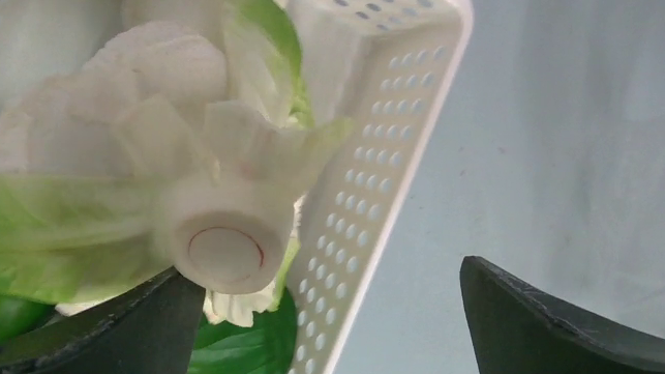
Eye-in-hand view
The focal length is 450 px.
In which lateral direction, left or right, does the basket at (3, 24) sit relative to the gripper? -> Left.
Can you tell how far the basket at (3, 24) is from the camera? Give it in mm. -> 213 mm.
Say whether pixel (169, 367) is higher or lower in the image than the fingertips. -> Lower.
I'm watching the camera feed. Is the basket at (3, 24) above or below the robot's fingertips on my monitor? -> Above.
